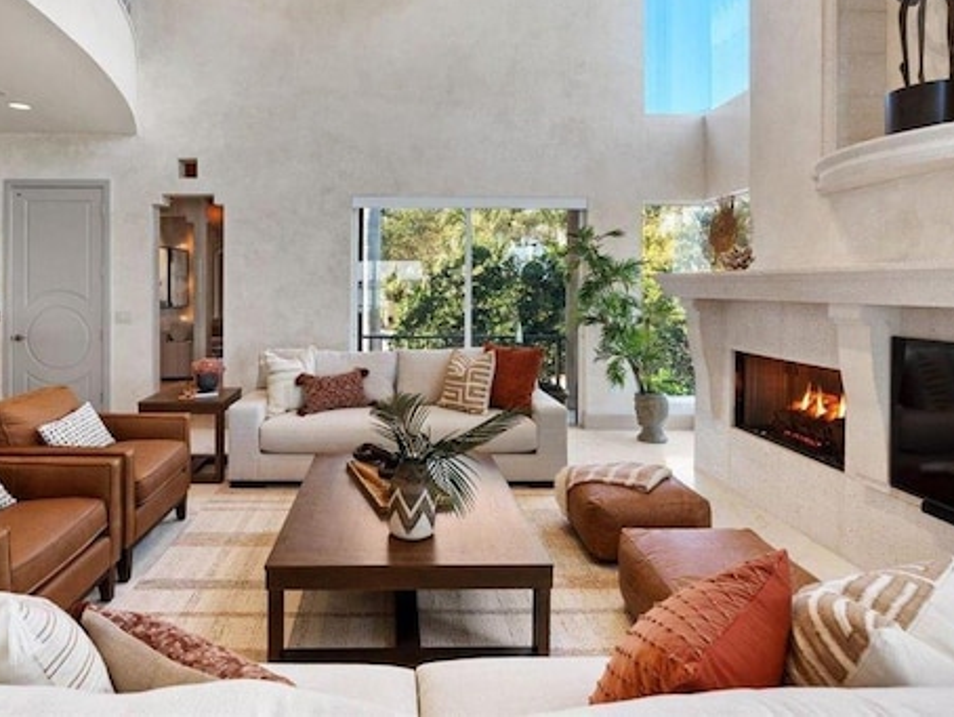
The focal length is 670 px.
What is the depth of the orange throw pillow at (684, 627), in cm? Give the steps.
Edge pixels: (605, 665), (789, 646)
Real size ≈ 33.3 cm
Size in the image = √((789 − 605)² + (665 − 646)²) = 185 px
Distance from the camera = focal length × real size / size in the image = 670 × 33.3 / 185 = 120.6 cm
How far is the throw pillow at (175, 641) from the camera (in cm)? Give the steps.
Edge pixels: (84, 613), (292, 683)
Real size ≈ 39.6 cm
Size in the image = √((292 − 84)² + (683 − 613)²) = 219 px
Distance from the camera = focal length × real size / size in the image = 670 × 39.6 / 219 = 121.2 cm
